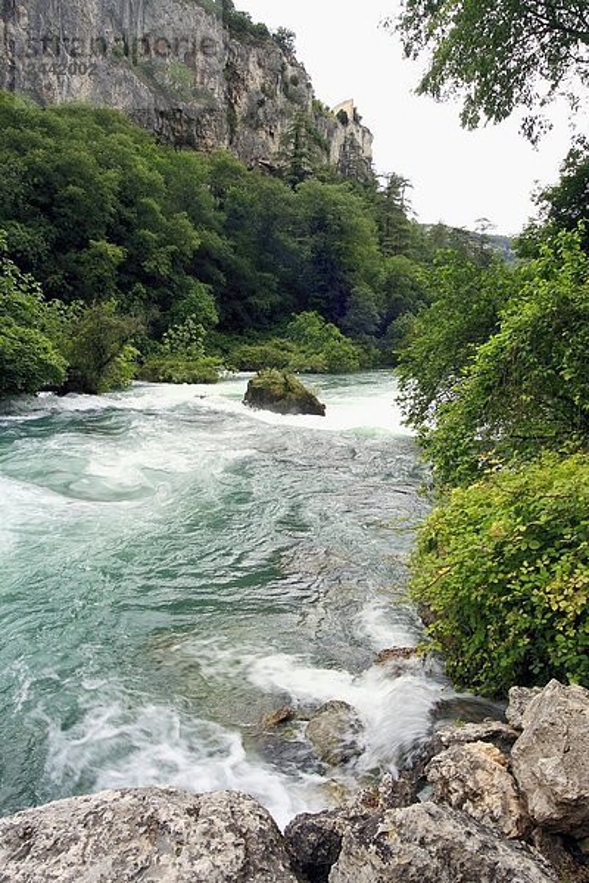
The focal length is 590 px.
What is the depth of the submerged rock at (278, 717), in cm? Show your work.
Endpoints: (262, 726), (294, 709)
Physical size ≈ 27.7 cm
Size in pixels = √((294 − 262)² + (726 − 709)²) = 36 px
Distance = focal length × physical size ÷ size in pixels = 590 × 27.7 ÷ 36 = 454.0 cm
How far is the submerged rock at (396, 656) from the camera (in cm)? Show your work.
Endpoints: (376, 657), (416, 651)
Physical size ≈ 35.4 cm
Size in pixels = √((416 − 376)² + (657 − 651)²) = 40 px
Distance = focal length × physical size ÷ size in pixels = 590 × 35.4 ÷ 40 = 522.1 cm
